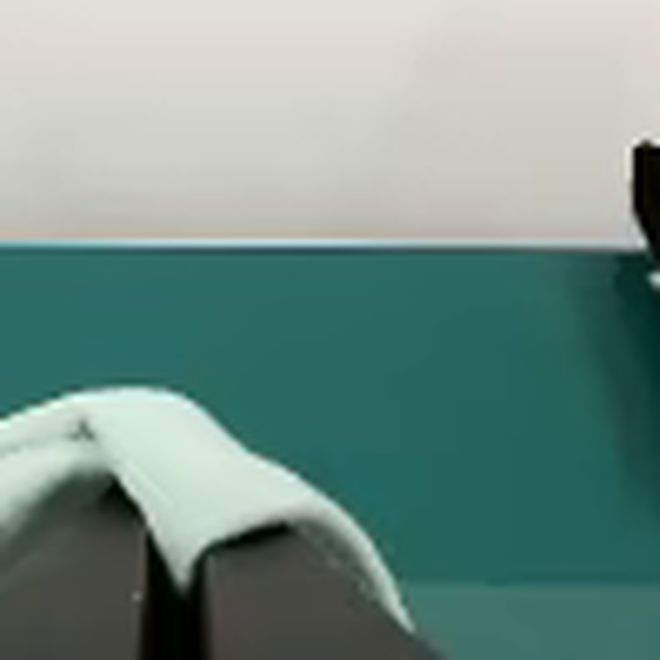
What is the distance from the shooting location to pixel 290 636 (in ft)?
0.398

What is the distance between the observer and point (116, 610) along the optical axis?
0.127 m

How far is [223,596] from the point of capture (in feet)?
0.425

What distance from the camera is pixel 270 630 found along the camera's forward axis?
0.122 m

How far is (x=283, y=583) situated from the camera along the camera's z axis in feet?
0.433

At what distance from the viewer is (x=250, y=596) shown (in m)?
0.129

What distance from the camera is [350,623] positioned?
4.88 inches

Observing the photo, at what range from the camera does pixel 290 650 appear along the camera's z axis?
4.67 inches
